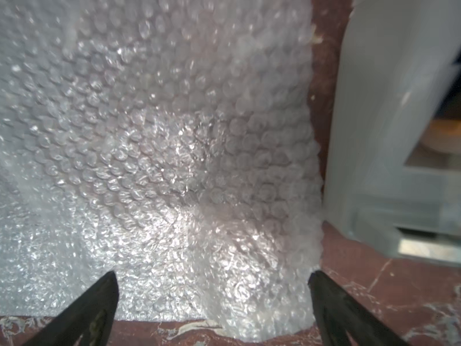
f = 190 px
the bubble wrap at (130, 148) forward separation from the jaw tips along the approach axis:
0.067 m
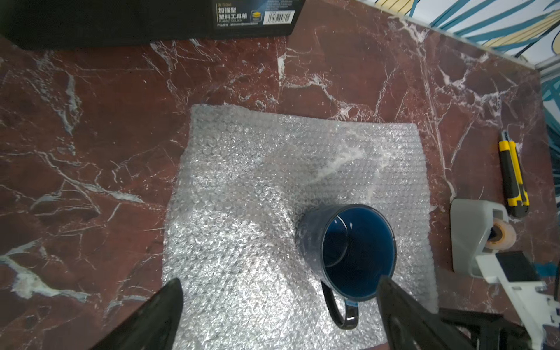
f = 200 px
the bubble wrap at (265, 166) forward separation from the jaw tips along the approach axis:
0.187 m
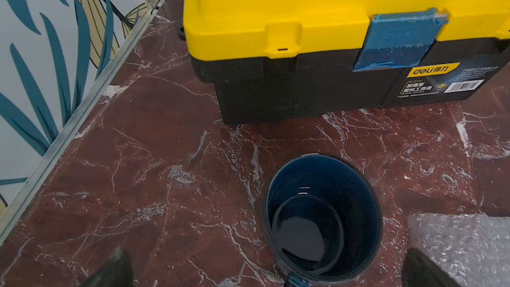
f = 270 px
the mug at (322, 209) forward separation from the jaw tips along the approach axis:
0.144 m
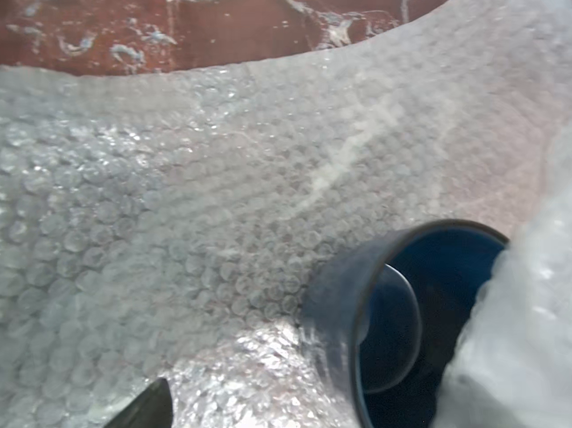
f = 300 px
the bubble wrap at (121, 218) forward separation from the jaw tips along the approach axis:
0.078 m
